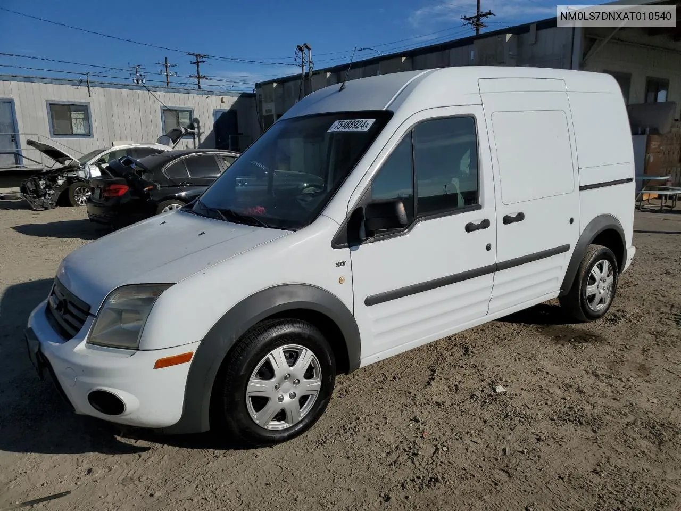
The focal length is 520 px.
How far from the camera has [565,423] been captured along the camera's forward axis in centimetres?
315

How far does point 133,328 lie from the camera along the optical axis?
101 inches

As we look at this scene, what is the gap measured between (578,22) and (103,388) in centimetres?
1323

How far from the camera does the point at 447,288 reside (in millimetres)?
3520

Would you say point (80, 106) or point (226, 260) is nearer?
point (226, 260)

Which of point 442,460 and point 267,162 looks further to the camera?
point 267,162

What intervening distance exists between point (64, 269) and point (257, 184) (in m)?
1.36

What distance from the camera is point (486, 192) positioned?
12.0 ft

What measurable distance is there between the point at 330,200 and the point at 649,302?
4082mm

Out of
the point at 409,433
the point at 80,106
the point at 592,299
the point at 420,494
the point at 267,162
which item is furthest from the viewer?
the point at 80,106

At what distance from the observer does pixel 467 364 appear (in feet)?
13.1

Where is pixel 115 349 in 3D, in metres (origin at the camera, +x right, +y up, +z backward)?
(-1.11, -0.47, -2.55)

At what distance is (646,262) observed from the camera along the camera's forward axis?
22.8ft

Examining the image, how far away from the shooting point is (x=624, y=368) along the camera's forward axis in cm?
389

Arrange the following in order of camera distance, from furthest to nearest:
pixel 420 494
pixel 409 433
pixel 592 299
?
pixel 592 299 → pixel 409 433 → pixel 420 494

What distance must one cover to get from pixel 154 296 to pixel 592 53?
13.4 meters

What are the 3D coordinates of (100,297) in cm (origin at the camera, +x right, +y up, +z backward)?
(-124, -22, -267)

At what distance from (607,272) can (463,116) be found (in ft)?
7.69

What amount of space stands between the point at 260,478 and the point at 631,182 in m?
4.27

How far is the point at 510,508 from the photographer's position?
246cm

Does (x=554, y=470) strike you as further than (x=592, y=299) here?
No

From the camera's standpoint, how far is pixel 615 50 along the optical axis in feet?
45.4

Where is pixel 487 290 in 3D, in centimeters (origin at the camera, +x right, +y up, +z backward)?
(108, -26, -379)
